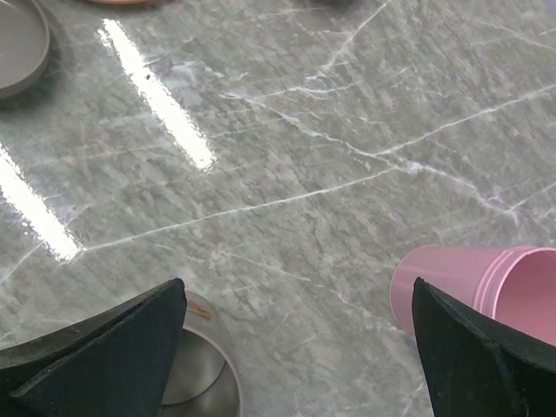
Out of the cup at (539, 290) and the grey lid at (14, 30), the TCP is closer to the cup.
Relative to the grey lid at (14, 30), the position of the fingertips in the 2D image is lower.
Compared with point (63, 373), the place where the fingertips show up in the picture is higher.
